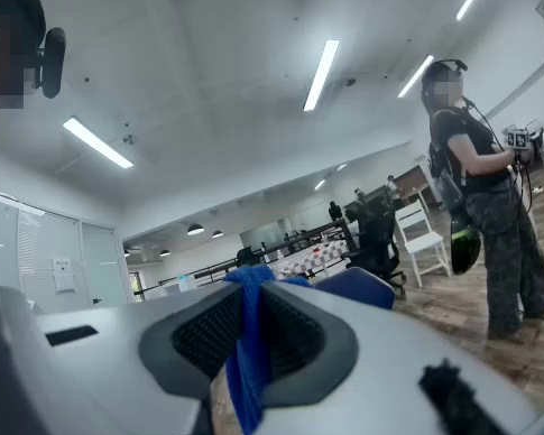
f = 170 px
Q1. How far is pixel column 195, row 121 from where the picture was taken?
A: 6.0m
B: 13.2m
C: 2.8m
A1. C

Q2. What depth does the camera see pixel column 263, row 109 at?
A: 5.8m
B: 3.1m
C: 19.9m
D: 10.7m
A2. B

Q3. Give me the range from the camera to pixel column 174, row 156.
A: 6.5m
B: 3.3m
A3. B

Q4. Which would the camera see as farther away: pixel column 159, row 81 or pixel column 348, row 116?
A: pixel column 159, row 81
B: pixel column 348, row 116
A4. B

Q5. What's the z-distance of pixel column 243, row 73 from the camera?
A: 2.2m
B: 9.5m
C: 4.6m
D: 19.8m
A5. A

